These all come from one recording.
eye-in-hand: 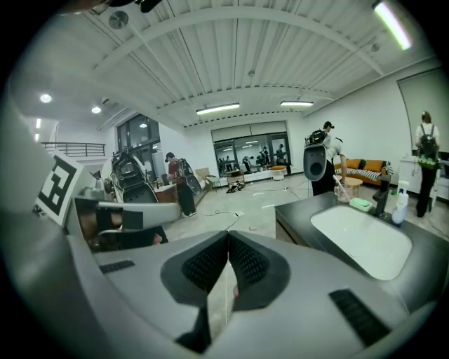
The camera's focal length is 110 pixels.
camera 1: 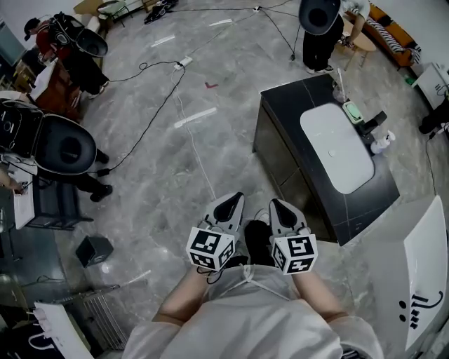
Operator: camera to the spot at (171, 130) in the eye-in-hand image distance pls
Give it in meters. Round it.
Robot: 4.1 m
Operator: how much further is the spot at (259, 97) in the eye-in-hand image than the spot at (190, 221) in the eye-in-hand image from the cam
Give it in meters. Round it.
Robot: 0.7 m
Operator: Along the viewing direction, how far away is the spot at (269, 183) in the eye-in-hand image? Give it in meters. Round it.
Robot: 3.7 m
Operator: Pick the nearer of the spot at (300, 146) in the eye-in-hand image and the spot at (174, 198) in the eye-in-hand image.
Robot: The spot at (174, 198) in the eye-in-hand image
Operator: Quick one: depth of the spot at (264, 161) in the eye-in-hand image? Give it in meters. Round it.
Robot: 4.5 m
